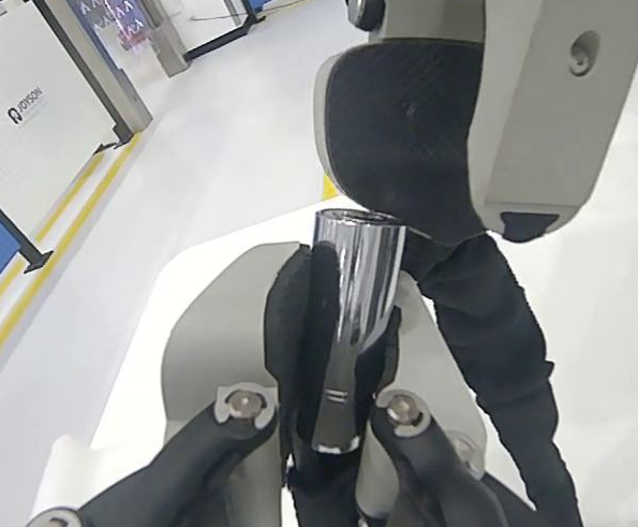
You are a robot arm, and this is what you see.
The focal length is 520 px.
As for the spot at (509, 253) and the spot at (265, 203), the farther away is the spot at (265, 203).
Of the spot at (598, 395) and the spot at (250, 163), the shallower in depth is the spot at (598, 395).
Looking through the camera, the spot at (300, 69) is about 10.9 feet away.
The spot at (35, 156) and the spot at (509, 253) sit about 10.3 feet from each other.
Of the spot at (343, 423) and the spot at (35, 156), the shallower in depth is the spot at (343, 423).
